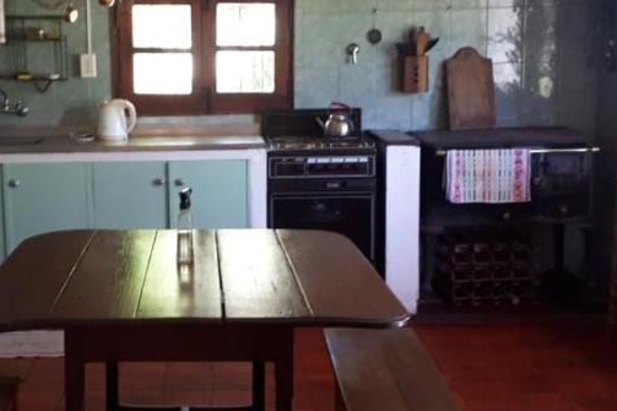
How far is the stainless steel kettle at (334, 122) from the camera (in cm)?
469.5
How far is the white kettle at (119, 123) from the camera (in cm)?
464.8
